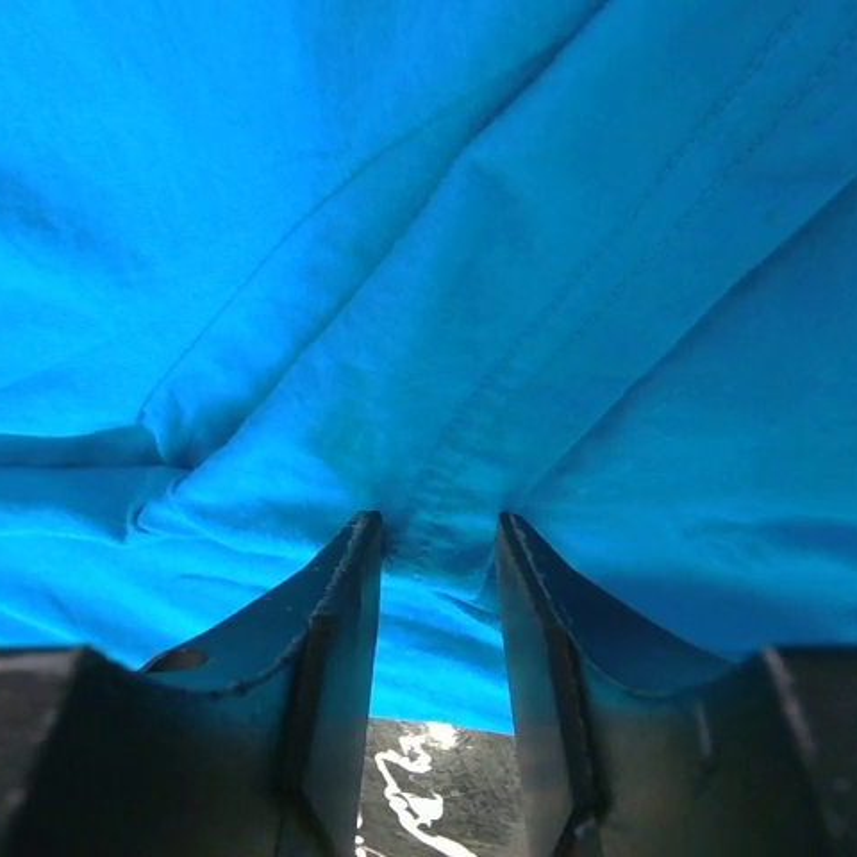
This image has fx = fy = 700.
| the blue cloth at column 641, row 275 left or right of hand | right |
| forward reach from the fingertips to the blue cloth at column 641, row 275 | 1.6 cm |
